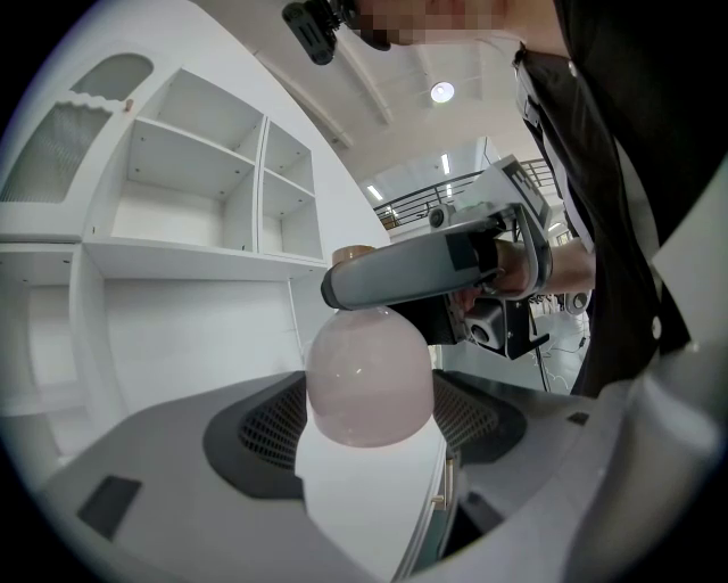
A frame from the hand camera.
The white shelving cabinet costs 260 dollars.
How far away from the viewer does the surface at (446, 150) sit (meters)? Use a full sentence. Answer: The distance between the lens and the surface at (446, 150) is 3.36 m.
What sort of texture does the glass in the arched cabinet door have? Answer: Fine vertical ribbing
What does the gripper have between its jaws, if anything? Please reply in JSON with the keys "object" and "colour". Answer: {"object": "rounded glossy container", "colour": "pale pink"}
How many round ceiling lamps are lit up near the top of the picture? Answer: There is one round ceiling lamp lit up.
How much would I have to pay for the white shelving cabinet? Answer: 260 dollars
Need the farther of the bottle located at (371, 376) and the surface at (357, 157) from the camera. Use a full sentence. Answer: In terms of distance to the camera, between the bottle located at (371, 376) and the surface at (357, 157) the larger belongs to the surface at (357, 157).
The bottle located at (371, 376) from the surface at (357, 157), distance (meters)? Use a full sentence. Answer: Measured point to point, the bottle located at (371, 376) and the surface at (357, 157) are 5.49 m apart.
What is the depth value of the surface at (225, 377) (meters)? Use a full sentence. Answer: Looking through the camera, the surface at (225, 377) is about 0.45 m away.
